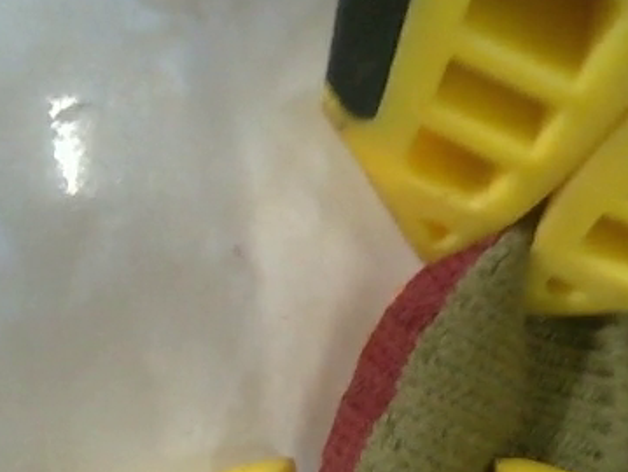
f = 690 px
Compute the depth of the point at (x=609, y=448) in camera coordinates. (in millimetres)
Estimated at 99 millimetres.
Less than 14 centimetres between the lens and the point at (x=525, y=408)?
Yes.
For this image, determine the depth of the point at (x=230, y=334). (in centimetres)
9.5 centimetres.
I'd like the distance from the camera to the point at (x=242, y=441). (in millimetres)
It's 95 millimetres away.
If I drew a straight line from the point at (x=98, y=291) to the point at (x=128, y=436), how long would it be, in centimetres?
Straight line: 1.9 centimetres.
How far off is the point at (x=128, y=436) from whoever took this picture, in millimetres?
About 90 millimetres from the camera.
